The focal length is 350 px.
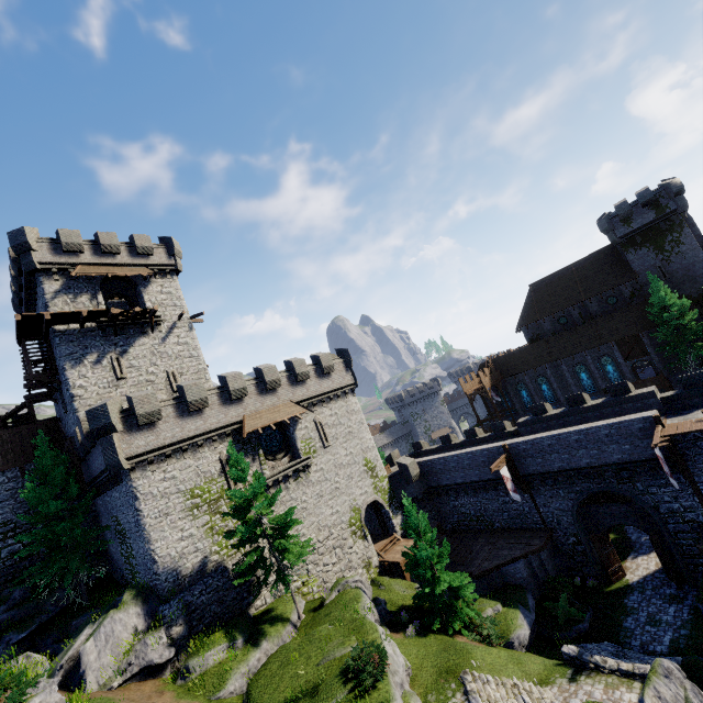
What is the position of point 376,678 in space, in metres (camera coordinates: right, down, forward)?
(1.03, 13.56, 14.59)

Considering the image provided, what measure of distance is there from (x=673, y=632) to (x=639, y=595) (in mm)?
3810

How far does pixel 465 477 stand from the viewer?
1224 inches

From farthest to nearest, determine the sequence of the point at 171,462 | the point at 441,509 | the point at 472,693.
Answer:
the point at 441,509 > the point at 171,462 > the point at 472,693

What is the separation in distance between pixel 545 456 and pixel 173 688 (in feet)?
85.4

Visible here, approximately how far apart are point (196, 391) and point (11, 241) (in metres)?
17.6

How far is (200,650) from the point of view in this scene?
57.6 feet

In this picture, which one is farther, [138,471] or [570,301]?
[570,301]

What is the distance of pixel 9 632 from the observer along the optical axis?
68.1ft

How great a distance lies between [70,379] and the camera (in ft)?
81.1

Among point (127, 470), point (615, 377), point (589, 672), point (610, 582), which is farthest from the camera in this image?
point (615, 377)

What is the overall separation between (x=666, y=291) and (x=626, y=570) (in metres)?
27.8

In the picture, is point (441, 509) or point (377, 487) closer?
point (377, 487)

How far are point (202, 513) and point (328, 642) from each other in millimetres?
10334

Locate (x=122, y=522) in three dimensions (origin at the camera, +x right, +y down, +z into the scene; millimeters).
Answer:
(-14599, 10888, 22406)

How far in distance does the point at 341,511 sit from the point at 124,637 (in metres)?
15.1

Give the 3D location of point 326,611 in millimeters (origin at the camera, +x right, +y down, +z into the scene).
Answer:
(-1429, 15024, 20328)

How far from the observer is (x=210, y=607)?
65.2ft

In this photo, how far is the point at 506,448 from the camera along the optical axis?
2792cm

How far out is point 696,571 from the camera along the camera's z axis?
2169cm

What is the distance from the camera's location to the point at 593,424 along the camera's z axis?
79.2 ft

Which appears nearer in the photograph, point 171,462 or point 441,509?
point 171,462

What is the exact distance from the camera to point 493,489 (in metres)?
30.0
